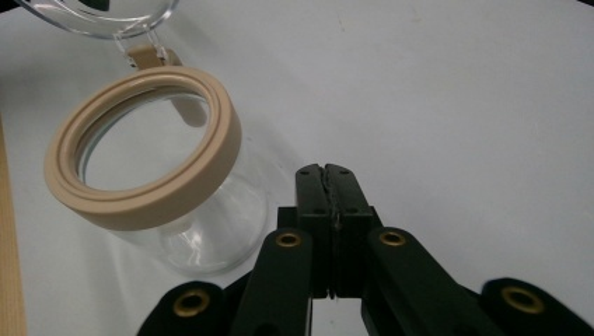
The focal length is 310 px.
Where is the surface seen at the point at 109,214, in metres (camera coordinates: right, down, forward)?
(-0.063, 0.016, 0.102)

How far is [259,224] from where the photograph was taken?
197 millimetres

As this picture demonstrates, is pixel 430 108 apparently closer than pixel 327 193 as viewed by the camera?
No

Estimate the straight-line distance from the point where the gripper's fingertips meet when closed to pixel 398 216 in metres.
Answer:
0.099

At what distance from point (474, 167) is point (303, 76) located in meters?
0.154

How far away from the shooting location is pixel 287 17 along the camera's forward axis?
1.058 ft

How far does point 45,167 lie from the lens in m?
0.120

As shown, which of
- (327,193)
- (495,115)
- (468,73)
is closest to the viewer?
(327,193)

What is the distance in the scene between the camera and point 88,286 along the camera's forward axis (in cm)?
18.7

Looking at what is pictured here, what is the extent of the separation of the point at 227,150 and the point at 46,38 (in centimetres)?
36.7

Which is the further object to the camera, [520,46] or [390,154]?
[520,46]

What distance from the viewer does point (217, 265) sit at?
0.609 ft

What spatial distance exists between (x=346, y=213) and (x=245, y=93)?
0.212 m

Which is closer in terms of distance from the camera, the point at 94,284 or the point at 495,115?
the point at 94,284

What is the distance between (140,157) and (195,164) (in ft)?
0.511

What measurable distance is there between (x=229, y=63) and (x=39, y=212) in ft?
0.631

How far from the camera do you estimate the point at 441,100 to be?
239 mm

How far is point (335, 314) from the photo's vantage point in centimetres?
16.4

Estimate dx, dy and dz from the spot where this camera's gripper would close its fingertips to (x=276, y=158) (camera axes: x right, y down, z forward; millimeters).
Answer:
(-23, -13, 112)

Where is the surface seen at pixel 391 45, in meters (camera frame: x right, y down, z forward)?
(0.088, -0.113, 0.281)

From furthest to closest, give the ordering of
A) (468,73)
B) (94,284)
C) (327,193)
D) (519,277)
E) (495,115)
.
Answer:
1. (468,73)
2. (495,115)
3. (94,284)
4. (519,277)
5. (327,193)

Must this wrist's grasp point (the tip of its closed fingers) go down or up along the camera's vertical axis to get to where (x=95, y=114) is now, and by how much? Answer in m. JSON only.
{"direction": "up", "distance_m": 0.031}

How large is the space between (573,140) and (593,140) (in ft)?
0.039

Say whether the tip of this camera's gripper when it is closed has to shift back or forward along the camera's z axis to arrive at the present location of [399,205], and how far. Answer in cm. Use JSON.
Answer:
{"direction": "forward", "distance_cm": 8.2}

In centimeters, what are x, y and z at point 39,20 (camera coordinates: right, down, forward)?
(-30.8, -17.7, 36.3)

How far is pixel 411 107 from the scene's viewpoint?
0.239 m

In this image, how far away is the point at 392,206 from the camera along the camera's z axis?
0.195m
